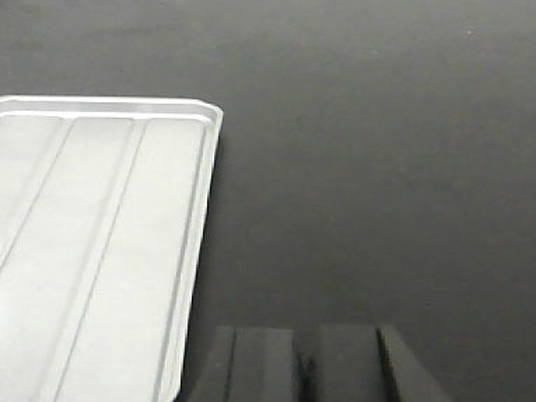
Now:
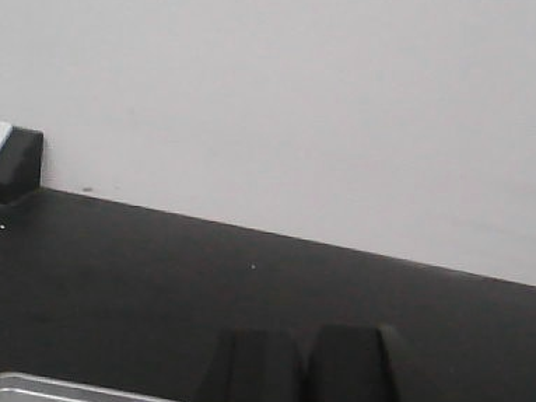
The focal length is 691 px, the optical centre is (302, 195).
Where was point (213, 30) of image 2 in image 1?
out of view
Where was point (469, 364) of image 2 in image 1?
[487, 25]
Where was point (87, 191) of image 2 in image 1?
out of view
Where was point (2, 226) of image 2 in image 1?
out of view
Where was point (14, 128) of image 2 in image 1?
out of view
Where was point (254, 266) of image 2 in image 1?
out of view
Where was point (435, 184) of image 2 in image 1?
out of view
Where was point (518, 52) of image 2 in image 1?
out of view
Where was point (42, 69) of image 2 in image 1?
out of view
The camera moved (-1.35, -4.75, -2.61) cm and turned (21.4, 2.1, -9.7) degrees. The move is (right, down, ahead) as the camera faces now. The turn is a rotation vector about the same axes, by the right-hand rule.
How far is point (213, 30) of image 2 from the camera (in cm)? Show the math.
In image 1: out of view, so can't triangulate
Estimated depth ≈ 81.6 cm
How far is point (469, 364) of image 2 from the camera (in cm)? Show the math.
In image 1: (487, 25)
Lens distortion: small
Without the rotation = (487, 25) rotated by (-21.4, -2.1, 9.7) degrees = (461, 317)
Shift in y = 317 - 364 = -47 px
Pixels from centre = 317 - 195 = 122 px
Depth = (focal length * move down - pixels from centre * move ahead) / shift = (691 * (-4.75) - 122 * (-2.61)) / (-47) = (-3282.25 - (-318.42)) / (-47) = -2963.83 / (-47) = 63.1 cm
